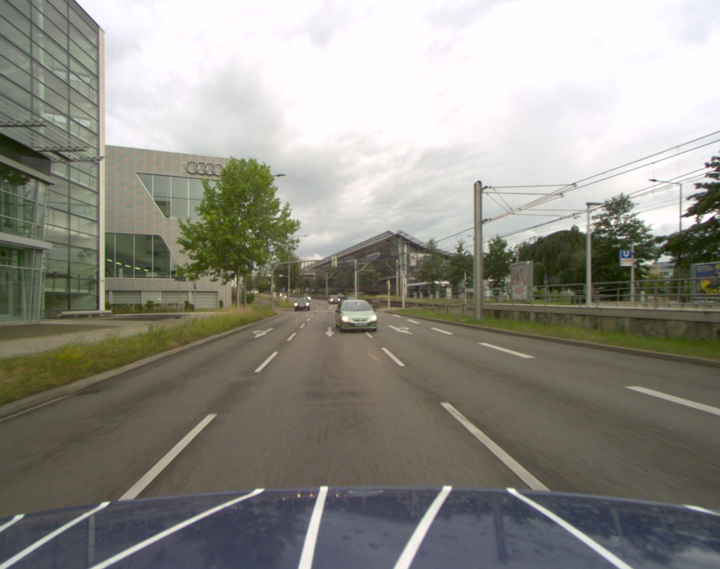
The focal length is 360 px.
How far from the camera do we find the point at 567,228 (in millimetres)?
52535

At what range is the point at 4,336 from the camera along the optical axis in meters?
11.9

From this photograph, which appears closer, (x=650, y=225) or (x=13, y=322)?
(x=13, y=322)

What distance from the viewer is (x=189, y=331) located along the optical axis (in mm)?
12921

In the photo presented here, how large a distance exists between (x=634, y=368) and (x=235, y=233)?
20.3 meters

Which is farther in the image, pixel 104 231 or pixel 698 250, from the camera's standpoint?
pixel 698 250

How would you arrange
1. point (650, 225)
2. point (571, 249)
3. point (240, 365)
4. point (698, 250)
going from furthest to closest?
1. point (571, 249)
2. point (650, 225)
3. point (698, 250)
4. point (240, 365)

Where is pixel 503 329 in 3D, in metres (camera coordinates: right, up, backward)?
(5.99, -1.98, -16.21)

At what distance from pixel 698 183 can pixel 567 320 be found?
2754 centimetres

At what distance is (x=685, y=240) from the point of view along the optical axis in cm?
3301

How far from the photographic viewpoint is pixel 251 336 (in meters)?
16.0

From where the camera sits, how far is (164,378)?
7.89 metres

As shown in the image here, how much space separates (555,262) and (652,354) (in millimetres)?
45342

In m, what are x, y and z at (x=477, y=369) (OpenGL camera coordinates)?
(2.68, -2.00, -8.74)

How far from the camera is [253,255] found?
23305mm

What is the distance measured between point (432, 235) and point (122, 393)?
3088 inches

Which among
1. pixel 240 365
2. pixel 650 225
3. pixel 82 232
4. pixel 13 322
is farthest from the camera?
pixel 650 225

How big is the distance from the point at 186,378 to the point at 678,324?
1349cm

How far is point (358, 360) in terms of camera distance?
386 inches

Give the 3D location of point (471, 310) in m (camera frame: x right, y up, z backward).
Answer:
(6.67, -1.66, -23.15)

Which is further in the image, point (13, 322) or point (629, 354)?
point (13, 322)

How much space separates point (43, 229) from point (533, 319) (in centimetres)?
2527

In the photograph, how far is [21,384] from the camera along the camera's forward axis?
228 inches
